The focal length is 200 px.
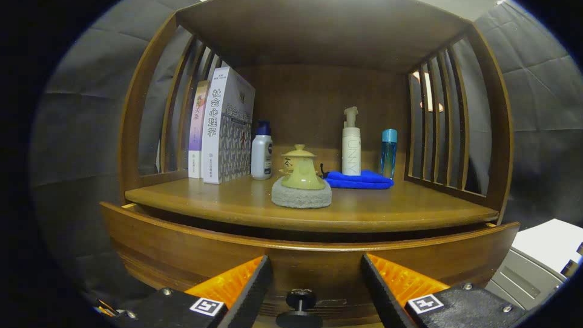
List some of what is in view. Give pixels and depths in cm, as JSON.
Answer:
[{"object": "countertop", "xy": [345, 209], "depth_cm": 22.0}, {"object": "drawer", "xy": [309, 257], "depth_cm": 13.9}]

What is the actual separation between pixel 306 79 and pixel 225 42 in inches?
10.06

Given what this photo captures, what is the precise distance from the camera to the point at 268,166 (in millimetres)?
416

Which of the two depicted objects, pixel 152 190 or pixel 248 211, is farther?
pixel 152 190

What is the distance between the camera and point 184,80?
0.330m

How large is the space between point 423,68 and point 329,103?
287 millimetres

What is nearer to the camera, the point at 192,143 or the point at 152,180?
the point at 152,180

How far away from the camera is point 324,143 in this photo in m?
0.515

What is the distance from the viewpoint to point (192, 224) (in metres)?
0.194

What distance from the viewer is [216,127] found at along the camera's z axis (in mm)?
330

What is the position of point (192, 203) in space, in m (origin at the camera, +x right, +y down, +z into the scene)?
(-0.121, 0.052, 0.214)

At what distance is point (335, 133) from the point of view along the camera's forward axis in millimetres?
511

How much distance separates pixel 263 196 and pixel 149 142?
78.4 cm

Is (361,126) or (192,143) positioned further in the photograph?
(361,126)

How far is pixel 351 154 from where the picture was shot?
425mm

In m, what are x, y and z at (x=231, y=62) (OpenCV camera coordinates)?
(-0.185, -0.345, 0.494)

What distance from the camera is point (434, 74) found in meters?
0.321

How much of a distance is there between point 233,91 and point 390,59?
38.9cm
